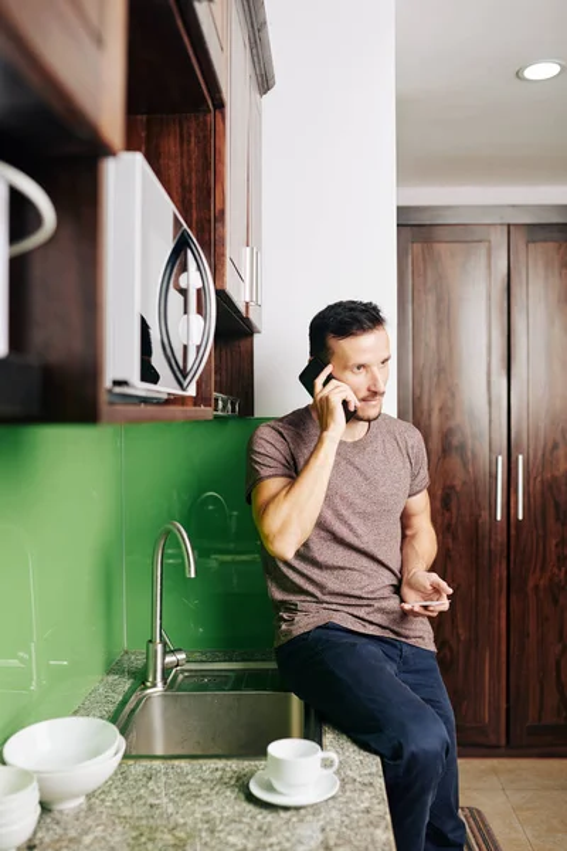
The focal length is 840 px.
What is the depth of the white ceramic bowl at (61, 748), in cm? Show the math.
Opposite edges: (2, 755), (119, 733)
Actual size ~ 19.5 cm
Size in the image = sqrt((119 - 2)**2 + (755 - 733)**2) = 119 px
Distance = focal length * actual size / size in the image = 840 * 19.5 / 119 = 137.6 cm
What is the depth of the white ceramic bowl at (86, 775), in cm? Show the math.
Opposite edges: (40, 796), (123, 756)
Actual size ~ 13.4 cm
Size in the image = sqrt((123 - 40)**2 + (796 - 756)**2) = 92 px
Distance = focal length * actual size / size in the image = 840 * 13.4 / 92 = 122.3 cm
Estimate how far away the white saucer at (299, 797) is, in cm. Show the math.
Opposite edges: (247, 787), (338, 789)
Actual size ~ 14.2 cm
Size in the image = sqrt((338 - 247)**2 + (789 - 787)**2) = 91 px
Distance = focal length * actual size / size in the image = 840 * 14.2 / 91 = 131.1 cm
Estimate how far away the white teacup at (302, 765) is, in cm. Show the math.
Opposite edges: (266, 765), (338, 765)
Actual size ~ 11.1 cm
Size in the image = 338 - 266 = 72 px
Distance = focal length * actual size / size in the image = 840 * 11.1 / 72 = 129.5 cm
